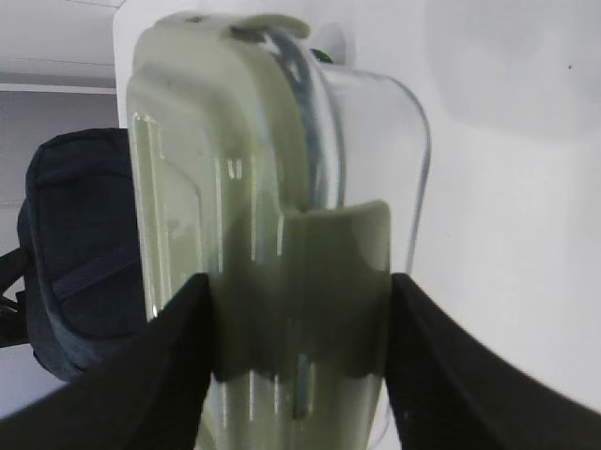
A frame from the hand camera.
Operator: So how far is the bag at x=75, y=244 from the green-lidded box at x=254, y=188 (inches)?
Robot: 13.0
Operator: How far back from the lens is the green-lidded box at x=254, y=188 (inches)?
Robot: 3.5
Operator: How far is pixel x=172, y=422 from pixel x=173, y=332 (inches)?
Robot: 0.6
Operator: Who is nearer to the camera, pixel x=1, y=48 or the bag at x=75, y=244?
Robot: bag at x=75, y=244
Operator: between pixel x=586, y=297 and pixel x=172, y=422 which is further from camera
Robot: pixel x=586, y=297
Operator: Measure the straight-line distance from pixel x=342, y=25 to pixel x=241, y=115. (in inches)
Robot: 10.6
